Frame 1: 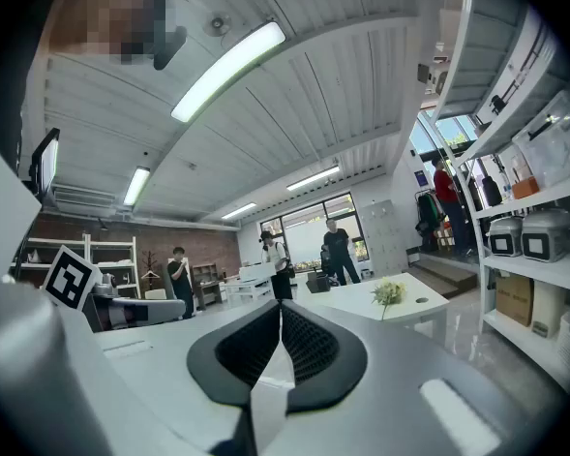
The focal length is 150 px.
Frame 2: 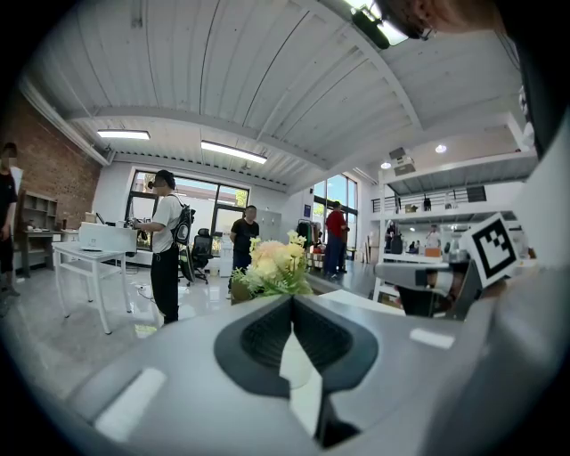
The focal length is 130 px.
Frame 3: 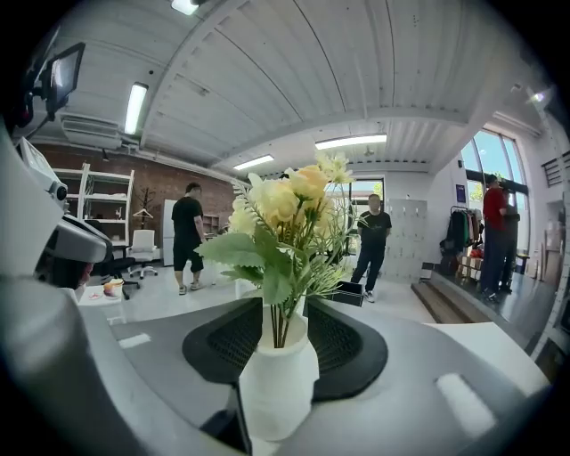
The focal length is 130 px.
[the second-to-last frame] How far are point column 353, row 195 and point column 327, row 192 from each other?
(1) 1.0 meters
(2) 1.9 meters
2
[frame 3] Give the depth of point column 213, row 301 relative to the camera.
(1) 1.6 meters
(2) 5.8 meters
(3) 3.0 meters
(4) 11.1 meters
1
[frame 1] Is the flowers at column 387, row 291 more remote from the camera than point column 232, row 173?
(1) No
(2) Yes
1
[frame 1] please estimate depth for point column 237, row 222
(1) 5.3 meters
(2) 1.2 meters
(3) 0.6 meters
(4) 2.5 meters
1
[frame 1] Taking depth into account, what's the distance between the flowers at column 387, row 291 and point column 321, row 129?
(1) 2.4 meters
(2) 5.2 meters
1
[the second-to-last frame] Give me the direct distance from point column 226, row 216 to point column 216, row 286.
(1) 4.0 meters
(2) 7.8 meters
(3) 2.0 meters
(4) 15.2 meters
3
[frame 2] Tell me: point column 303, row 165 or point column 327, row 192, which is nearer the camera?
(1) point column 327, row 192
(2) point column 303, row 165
2
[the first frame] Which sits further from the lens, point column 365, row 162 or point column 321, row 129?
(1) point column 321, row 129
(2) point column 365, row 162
2
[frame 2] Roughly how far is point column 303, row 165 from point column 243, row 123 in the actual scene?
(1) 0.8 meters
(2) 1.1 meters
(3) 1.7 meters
3
